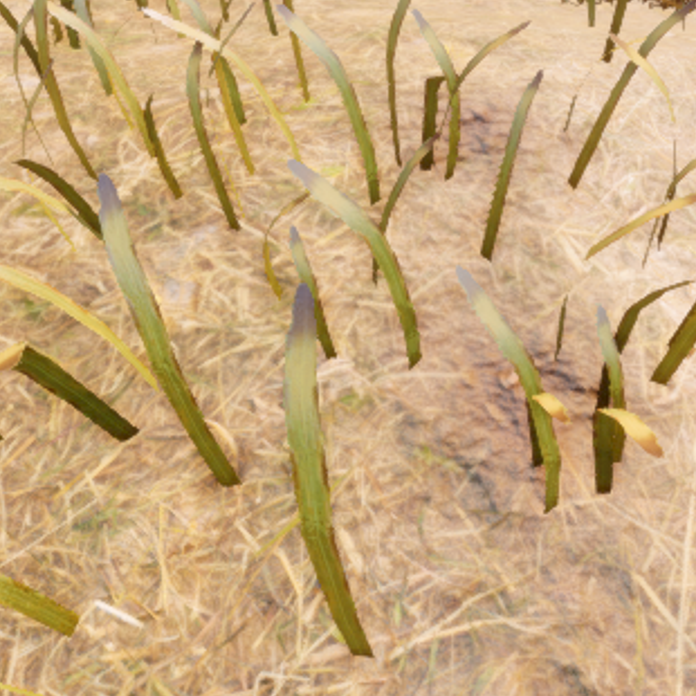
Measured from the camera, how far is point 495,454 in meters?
2.24

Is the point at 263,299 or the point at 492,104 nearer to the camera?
the point at 263,299

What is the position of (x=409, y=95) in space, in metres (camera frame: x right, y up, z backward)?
(0.30, 1.22, -3.33)

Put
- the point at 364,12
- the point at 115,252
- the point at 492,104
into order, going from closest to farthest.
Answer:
the point at 115,252 → the point at 492,104 → the point at 364,12

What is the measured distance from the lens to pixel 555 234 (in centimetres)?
275

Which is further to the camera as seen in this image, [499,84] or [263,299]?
[499,84]

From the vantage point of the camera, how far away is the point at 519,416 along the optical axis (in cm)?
230

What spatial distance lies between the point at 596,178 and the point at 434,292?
0.95m

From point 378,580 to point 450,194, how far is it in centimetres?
150

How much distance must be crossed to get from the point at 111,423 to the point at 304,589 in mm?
802

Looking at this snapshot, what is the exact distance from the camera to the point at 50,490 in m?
2.54

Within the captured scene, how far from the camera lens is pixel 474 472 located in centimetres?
222

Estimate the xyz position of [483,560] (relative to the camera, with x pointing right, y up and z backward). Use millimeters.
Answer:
(393, -574, -2081)

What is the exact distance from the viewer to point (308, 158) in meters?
3.15

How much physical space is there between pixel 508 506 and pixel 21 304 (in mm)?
2011

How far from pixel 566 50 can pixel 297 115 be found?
60.8 inches

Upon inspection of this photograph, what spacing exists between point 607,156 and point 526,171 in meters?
0.42

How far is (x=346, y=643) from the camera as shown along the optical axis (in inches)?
76.9

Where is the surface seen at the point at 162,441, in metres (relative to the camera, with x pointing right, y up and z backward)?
(-0.57, -0.27, -2.54)

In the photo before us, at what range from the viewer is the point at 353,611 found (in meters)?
1.73

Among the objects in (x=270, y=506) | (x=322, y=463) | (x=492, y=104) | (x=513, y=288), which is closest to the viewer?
(x=322, y=463)

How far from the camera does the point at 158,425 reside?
258 centimetres

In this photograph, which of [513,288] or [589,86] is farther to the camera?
[589,86]
